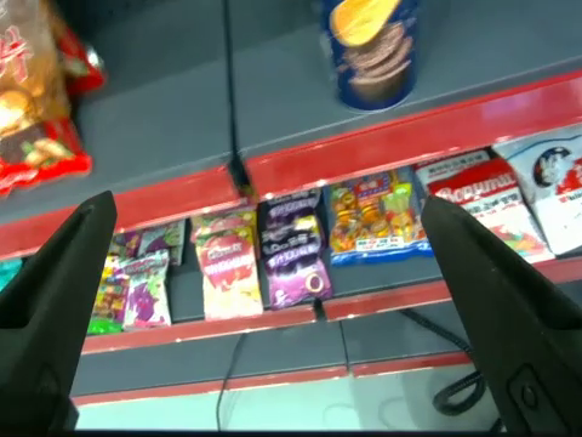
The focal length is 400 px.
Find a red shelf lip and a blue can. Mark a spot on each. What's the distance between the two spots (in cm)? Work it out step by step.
Red shelf lip: at (580, 96), depth ≈ 27.9 cm
Blue can: at (367, 24), depth ≈ 24.8 cm
Gap across the image ≈ 16.4 cm
Depth gap = 27.9 − 24.8 = 3.1 cm
Total distance = √(gap across the image² + depth gap²) = √(16.4² + 3.1²) = 16.7 cm
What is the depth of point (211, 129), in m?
0.373
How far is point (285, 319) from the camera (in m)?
0.713
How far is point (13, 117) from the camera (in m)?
0.390
